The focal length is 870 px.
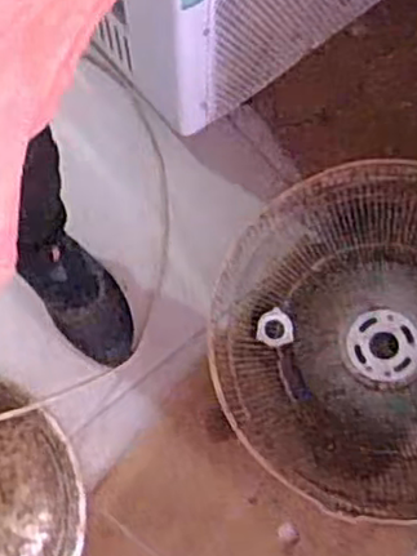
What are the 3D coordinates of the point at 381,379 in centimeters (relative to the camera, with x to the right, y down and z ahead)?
(21.7, 12.8, 110.5)

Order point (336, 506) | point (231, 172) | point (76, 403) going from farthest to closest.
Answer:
point (231, 172), point (76, 403), point (336, 506)

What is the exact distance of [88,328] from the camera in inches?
45.47

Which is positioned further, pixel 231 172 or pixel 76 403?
pixel 231 172

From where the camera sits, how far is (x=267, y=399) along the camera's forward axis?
1.086 metres

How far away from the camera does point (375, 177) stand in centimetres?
116.1

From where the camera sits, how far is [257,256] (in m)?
1.154

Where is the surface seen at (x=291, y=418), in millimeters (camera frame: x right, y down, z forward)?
(101, 173, 1072)

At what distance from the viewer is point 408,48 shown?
3.916 feet

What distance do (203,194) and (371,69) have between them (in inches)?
11.49

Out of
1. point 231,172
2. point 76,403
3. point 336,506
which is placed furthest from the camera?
point 231,172

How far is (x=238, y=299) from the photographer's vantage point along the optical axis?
44.88 inches

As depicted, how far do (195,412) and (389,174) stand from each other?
401 millimetres

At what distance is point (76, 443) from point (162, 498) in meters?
0.131

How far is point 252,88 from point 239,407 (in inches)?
17.57

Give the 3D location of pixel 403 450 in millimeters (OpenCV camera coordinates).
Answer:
(236, 210, 1068)

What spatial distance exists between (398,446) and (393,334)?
0.474 ft

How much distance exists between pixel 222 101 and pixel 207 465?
1.598 feet

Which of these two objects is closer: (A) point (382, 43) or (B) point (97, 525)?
(B) point (97, 525)

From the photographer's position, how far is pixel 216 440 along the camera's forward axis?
1119 mm

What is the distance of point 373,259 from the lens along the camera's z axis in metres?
1.160

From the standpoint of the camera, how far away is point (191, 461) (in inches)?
43.95

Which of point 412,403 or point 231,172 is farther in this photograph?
point 231,172
